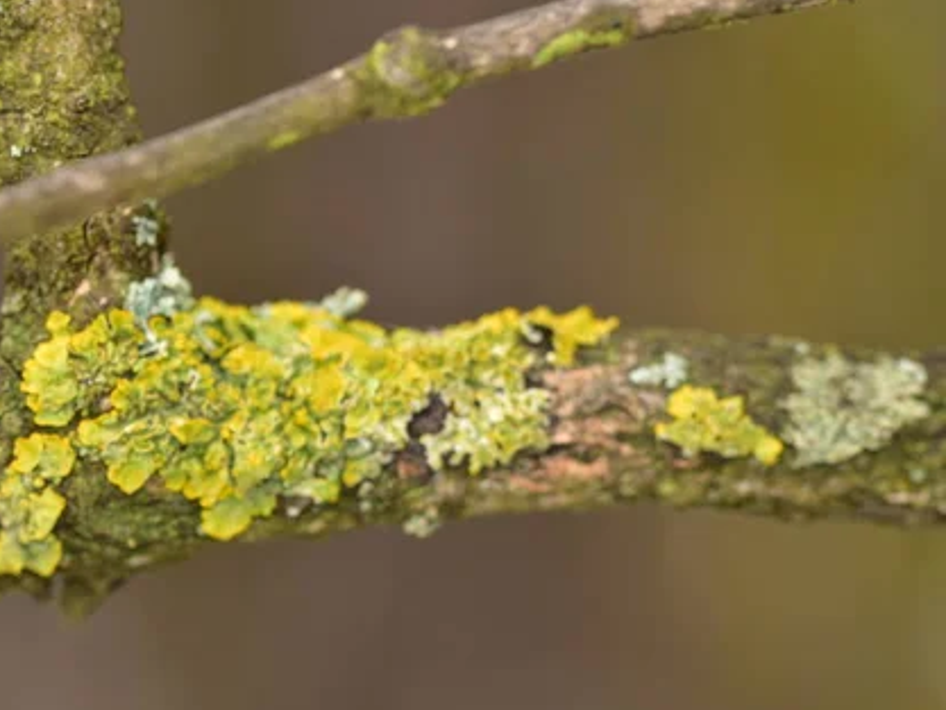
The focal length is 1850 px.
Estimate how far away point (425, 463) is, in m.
0.184
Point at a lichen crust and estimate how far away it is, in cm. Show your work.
Location: (264, 409)
Edges: (14, 450), (613, 327)
Apparent span = sqrt((613 - 14)^2 + (450 - 327)^2) = 611 px
True span ≈ 6.0 cm
Distance = focal length * true span / apparent span = 1850 * 6.0 / 611 = 18.2 cm
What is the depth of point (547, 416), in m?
0.184
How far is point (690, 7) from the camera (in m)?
0.153
